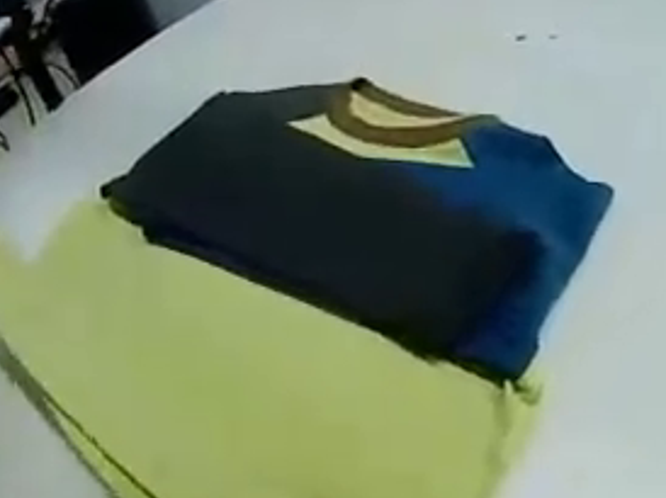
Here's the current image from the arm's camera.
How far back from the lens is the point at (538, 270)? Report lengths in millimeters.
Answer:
254 millimeters.
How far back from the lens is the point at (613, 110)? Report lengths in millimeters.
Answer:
356 millimeters.
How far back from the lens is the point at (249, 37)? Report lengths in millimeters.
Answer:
563 millimeters.
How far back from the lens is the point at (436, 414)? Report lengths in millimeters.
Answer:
219 millimeters.
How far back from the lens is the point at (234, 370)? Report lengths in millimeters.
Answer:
245 millimeters.
